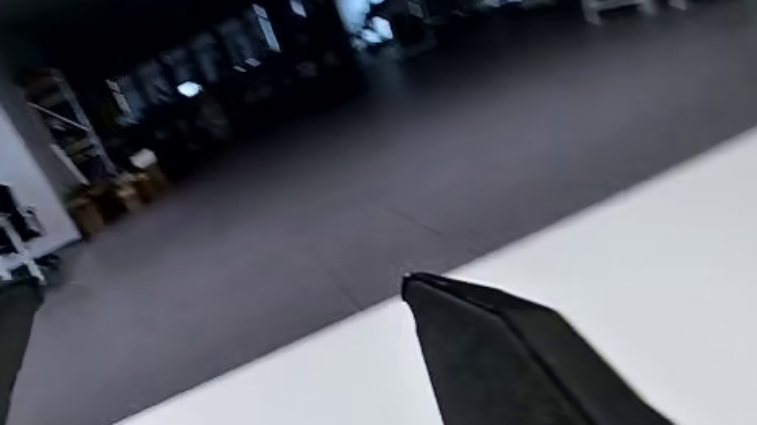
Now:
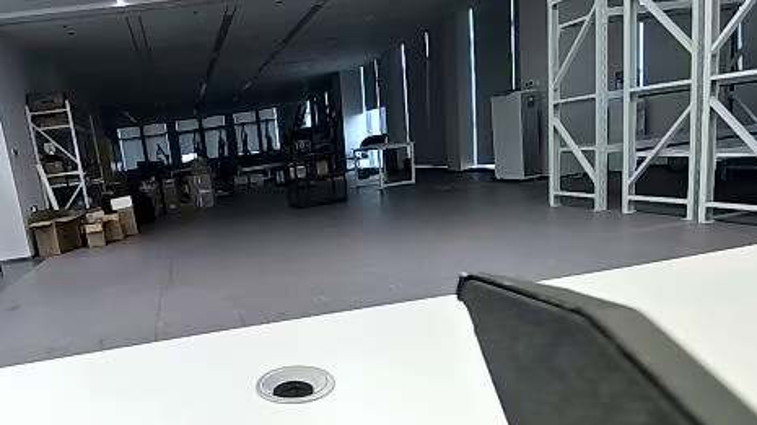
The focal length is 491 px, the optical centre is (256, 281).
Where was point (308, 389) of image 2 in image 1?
hidden
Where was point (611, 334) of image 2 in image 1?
on the gripper
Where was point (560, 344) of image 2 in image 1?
on the gripper
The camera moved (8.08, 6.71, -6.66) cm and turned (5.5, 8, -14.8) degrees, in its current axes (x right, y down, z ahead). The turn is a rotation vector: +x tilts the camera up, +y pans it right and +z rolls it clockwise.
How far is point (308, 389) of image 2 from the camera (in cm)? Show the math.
Same point in image 1: hidden, so can't triangulate
Estimated depth ~ 40.7 cm
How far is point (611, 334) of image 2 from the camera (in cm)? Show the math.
Same point in image 1: it moves with the camera, so can't triangulate
Estimated depth ~ 6.3 cm
